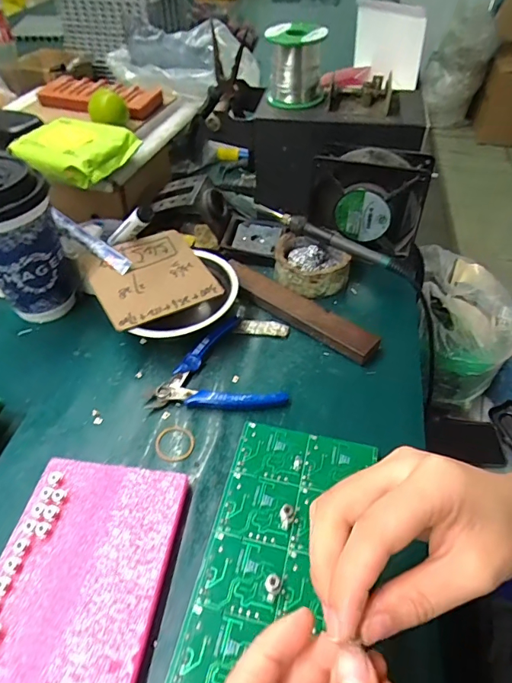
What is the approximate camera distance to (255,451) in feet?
1.120

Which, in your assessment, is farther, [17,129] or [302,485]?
[17,129]

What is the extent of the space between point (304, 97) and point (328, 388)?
0.340m

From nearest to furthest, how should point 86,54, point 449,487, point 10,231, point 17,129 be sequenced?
point 449,487, point 10,231, point 17,129, point 86,54

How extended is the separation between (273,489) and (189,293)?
0.688 ft

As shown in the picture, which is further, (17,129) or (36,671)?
(17,129)

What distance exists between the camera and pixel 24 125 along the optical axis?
0.516 meters

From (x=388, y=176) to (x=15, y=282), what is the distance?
381 mm

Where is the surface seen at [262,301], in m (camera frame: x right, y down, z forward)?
(0.007, -0.043, 0.465)

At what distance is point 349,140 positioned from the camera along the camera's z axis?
0.465 m

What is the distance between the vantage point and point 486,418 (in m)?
0.773

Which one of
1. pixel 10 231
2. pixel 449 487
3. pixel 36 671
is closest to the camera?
pixel 449 487

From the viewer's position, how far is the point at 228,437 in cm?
36.3

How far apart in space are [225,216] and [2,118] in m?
0.295

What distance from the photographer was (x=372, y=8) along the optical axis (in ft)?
2.492

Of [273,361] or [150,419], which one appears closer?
[150,419]

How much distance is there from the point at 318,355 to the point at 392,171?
199mm

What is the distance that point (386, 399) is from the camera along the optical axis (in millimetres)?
380

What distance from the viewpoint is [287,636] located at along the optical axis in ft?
0.619

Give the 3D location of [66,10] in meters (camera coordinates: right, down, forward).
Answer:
(-0.430, -0.752, 0.989)

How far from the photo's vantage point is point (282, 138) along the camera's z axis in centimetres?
49.1

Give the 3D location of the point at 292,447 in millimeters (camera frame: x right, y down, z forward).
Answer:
(29, 83, 343)

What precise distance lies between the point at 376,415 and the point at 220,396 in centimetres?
13.3
